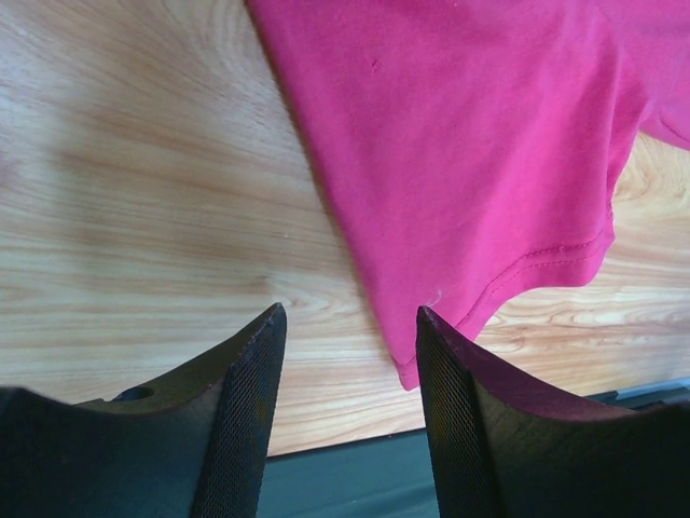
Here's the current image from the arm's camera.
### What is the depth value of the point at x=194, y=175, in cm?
I'd say 12 cm.

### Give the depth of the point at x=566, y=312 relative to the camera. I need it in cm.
Maybe 27 cm.

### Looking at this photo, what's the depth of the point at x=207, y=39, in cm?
The camera is 11 cm from the point at x=207, y=39.

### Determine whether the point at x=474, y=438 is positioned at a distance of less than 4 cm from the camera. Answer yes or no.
No.

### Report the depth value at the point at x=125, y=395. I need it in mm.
Looks like 75 mm.

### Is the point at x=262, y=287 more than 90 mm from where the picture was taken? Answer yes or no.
Yes.

